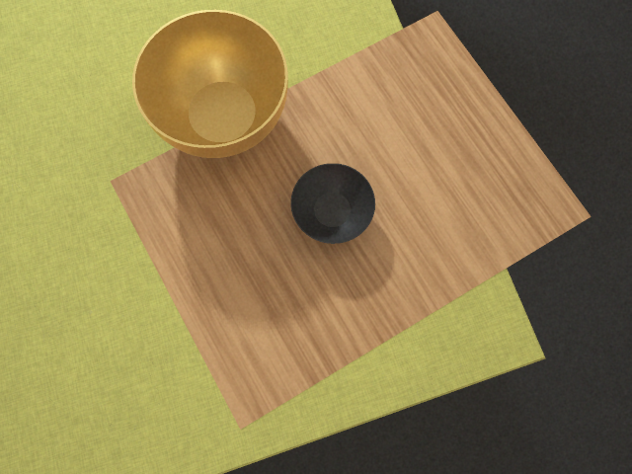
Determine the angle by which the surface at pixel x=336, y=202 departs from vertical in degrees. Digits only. 90
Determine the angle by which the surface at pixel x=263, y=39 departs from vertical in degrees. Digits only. 6
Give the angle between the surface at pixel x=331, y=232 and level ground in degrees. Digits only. 42
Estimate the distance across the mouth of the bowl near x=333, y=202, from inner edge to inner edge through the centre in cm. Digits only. 8.6
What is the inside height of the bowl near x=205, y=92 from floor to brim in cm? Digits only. 7.5
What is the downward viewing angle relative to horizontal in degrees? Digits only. 75
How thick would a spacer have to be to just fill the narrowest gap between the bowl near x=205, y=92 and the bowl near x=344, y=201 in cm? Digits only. 5.5
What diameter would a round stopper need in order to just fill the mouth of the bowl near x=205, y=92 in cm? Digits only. 15.0
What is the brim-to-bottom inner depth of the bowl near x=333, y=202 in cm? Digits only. 2.4
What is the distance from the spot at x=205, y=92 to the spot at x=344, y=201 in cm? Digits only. 20.4
